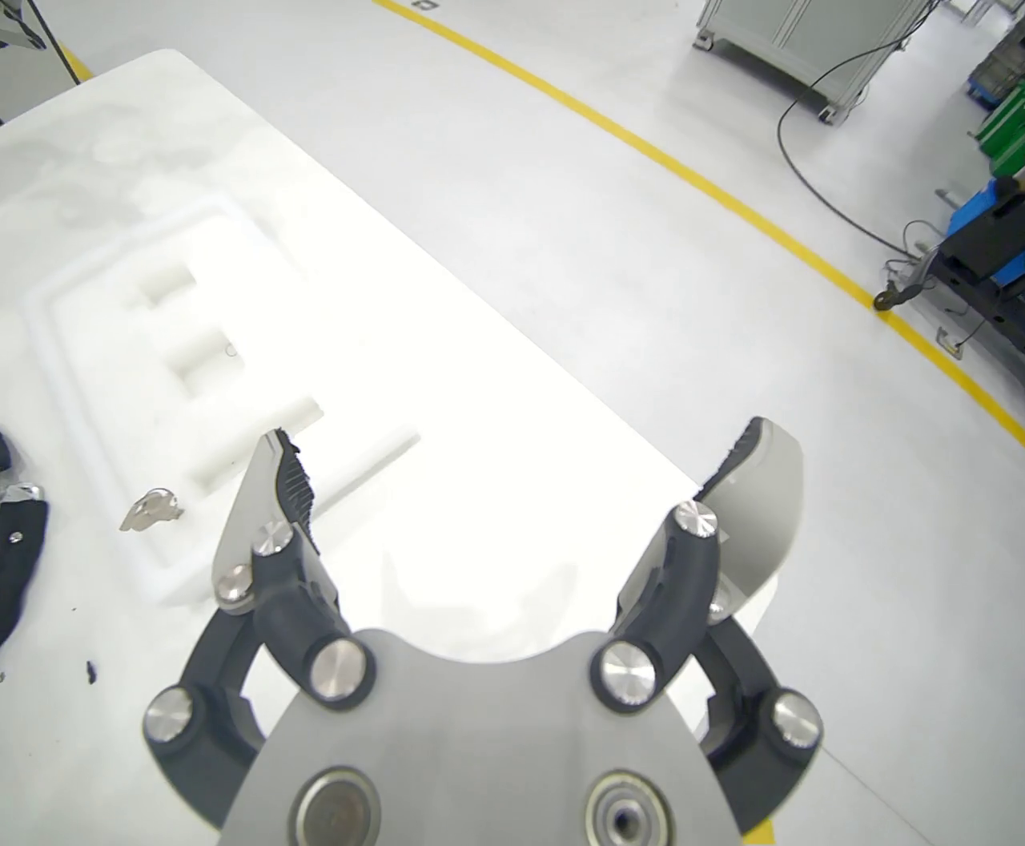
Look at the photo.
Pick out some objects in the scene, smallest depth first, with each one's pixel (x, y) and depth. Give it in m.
silver metal part: [340, 807]; 0.043 m
silver metal part: [453, 753]; 0.049 m
silver metal part: [626, 672]; 0.055 m
silver metal part: [339, 668]; 0.055 m
silver metal part: [797, 721]; 0.062 m
silver metal part: [169, 714]; 0.063 m
silver metal part: [236, 585]; 0.080 m
silver metal part: [695, 517]; 0.081 m
silver metal part: [757, 505]; 0.083 m
silver metal part: [271, 537]; 0.085 m
silver metal part: [256, 505]; 0.094 m
white foam tray: [166, 351]; 0.293 m
grey metal cabinet: [802, 38]; 1.706 m

